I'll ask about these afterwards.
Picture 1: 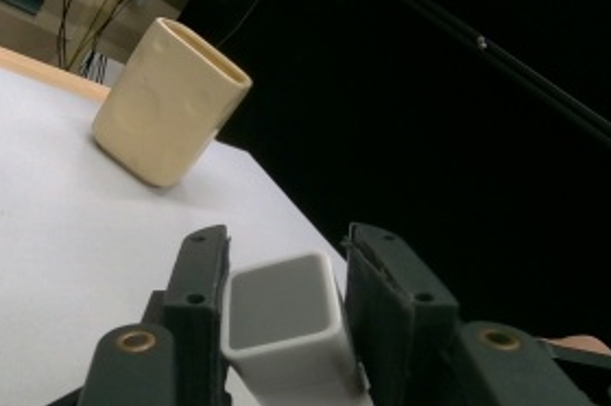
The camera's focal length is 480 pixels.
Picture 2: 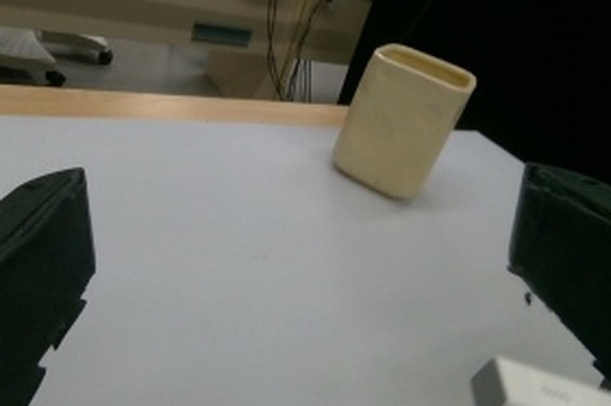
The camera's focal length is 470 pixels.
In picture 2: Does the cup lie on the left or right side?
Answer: right
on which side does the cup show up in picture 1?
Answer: left
